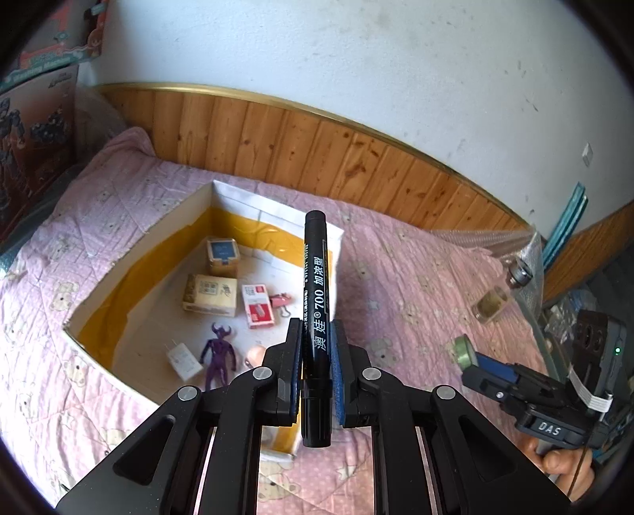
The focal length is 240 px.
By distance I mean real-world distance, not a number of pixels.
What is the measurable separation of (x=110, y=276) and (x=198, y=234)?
0.645 ft

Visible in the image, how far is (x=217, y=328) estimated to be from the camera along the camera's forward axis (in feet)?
1.007

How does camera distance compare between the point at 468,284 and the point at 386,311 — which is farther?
the point at 468,284

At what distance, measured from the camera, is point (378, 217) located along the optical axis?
68.5cm

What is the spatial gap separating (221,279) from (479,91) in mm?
771

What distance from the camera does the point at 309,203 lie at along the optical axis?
2.017 ft

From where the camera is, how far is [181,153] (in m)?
0.556

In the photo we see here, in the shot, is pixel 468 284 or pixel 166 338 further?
pixel 468 284

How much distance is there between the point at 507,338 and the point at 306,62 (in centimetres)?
87.5

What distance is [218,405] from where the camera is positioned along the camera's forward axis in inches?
2.64

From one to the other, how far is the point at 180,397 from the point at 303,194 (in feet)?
2.019

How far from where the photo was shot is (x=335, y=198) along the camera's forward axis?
0.677m

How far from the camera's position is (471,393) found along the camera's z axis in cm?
34.6

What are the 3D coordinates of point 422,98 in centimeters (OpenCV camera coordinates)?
(27.5, -41.5, 47.3)

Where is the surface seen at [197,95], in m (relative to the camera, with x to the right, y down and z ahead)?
(-0.288, -0.416, 0.452)

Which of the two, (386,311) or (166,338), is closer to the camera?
(166,338)

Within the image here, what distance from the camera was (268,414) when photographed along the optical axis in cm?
6.4

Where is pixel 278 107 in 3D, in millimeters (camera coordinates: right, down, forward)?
(-85, -371, 499)

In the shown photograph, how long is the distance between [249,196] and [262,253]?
10.6cm

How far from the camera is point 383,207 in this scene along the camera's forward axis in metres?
0.697

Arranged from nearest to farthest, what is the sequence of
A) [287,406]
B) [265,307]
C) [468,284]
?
[287,406] < [265,307] < [468,284]

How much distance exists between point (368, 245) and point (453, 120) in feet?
1.414

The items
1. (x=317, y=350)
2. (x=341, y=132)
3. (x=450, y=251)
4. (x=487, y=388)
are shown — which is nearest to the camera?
(x=317, y=350)
